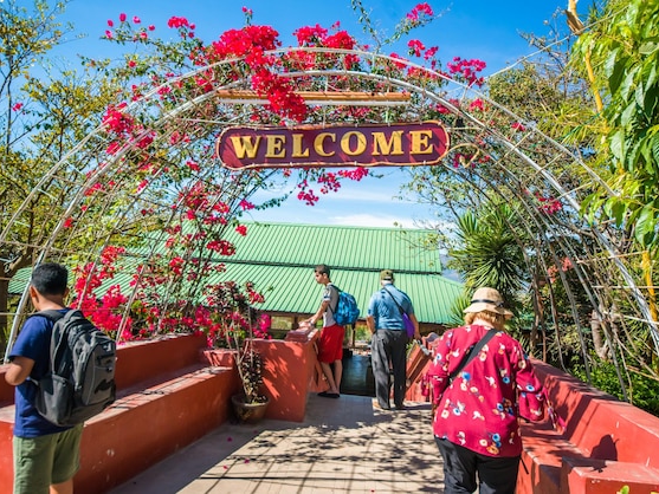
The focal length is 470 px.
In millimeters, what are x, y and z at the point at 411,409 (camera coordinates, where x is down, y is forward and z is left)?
(2051, 5984, -1028)

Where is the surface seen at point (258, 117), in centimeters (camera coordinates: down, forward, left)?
(-140, 510, 77)

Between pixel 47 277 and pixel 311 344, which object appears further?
pixel 311 344

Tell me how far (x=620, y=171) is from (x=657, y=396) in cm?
385

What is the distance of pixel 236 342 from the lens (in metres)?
5.08

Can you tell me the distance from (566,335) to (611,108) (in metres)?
7.58

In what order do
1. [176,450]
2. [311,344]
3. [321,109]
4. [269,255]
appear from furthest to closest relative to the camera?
[269,255] → [311,344] → [321,109] → [176,450]

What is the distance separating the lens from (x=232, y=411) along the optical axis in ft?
16.9

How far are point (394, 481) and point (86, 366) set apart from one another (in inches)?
106

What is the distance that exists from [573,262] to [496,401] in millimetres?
2166

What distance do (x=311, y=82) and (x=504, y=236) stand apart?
18.2ft

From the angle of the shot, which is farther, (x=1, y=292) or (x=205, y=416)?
(x=1, y=292)

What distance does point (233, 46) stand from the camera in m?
4.04

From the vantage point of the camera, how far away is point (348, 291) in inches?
466

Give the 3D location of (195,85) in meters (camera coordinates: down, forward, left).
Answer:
(-1.49, 4.36, 1.23)

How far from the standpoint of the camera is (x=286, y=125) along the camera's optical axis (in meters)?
4.56

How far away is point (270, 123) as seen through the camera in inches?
201

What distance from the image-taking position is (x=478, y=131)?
4.54 m

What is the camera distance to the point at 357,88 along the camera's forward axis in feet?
14.9

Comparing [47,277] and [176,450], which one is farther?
[176,450]

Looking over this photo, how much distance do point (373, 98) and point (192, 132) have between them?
187 cm

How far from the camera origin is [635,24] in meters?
2.29

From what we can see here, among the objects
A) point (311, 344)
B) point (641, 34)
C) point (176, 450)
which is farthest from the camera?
point (311, 344)
